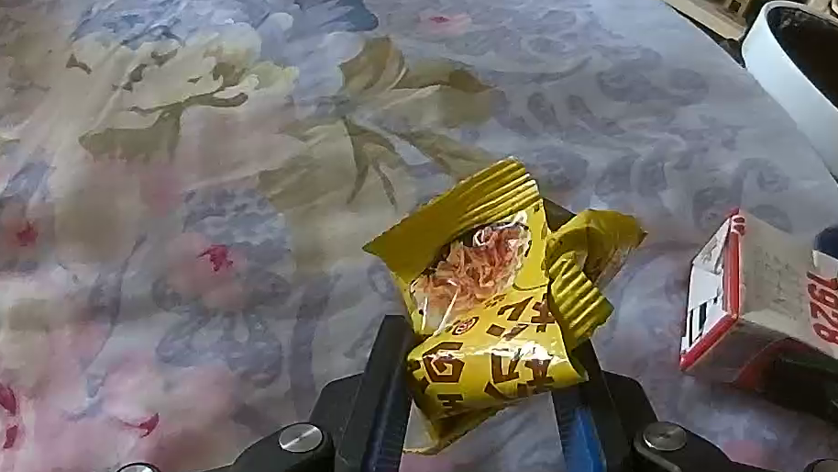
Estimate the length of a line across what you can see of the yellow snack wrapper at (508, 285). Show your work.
Actual size ~ 5.0 cm
Edges: (415, 331), (637, 224)
Apparent size = sqrt((637 - 415)**2 + (331 - 224)**2) = 246 px
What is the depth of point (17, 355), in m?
0.11
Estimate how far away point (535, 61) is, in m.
0.23
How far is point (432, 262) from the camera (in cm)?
11.5
